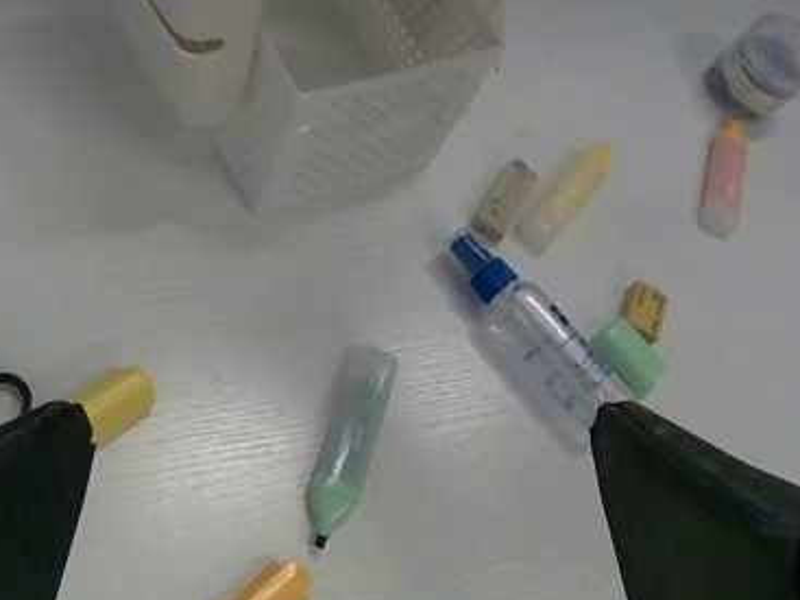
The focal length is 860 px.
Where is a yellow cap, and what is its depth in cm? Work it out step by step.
Location: (120, 400)
Endpoints: (103, 381), (132, 425)
Size in the image = sqrt((132 - 103)^2 + (425 - 381)^2) = 53 px
Real size ≈ 2.3 cm
Depth = focal length * real size / size in the image = 860 * 2.3 / 53 = 37.3 cm
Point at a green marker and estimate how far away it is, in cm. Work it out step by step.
Location: (369, 372)
Endpoints: (318, 546), (376, 349)
Size in the image = sqrt((376 - 318)^2 + (546 - 349)^2) = 205 px
Real size ≈ 10.2 cm
Depth = focal length * real size / size in the image = 860 * 10.2 / 205 = 42.8 cm
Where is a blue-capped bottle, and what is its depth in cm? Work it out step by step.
Location: (532, 334)
Endpoints: (503, 354), (557, 306)
Size in the image = sqrt((557 - 503)^2 + (354 - 306)^2) = 72 px
Real size ≈ 3.8 cm
Depth = focal length * real size / size in the image = 860 * 3.8 / 72 = 45.4 cm
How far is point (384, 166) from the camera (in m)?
0.463
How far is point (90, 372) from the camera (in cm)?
38.9
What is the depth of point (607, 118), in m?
0.566
